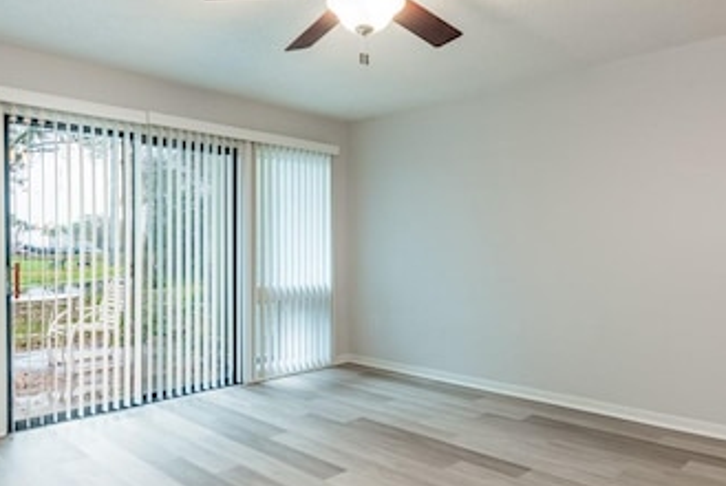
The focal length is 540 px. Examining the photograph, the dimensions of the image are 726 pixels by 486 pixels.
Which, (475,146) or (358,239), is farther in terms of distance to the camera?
(358,239)

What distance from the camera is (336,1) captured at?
6.98 feet

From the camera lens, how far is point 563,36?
3465 millimetres

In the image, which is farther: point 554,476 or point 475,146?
point 475,146

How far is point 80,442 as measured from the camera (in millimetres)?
3160

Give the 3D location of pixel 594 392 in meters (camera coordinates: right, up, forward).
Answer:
(1.65, -1.08, 4.08)

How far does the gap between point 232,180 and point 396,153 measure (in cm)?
161

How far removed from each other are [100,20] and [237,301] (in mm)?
2437

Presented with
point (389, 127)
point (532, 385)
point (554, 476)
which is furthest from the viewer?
point (389, 127)

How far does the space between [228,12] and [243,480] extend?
2482mm

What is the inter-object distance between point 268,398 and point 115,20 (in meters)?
2.85

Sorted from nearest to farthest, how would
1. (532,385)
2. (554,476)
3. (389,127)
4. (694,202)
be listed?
1. (554,476)
2. (694,202)
3. (532,385)
4. (389,127)

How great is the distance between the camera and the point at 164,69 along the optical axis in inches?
150

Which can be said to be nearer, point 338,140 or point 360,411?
point 360,411

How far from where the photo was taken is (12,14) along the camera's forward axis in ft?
9.37

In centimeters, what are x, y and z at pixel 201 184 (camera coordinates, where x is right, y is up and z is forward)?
(-133, 48, 431)

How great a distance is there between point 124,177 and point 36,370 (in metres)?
1.43

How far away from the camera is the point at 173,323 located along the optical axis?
162 inches

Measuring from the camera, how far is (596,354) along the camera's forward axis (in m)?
4.07

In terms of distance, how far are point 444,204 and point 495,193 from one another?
485mm

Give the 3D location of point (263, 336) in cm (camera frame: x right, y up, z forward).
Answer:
(-91, -83, 478)

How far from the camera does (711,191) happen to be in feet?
11.9

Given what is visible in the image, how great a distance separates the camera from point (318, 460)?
3034mm
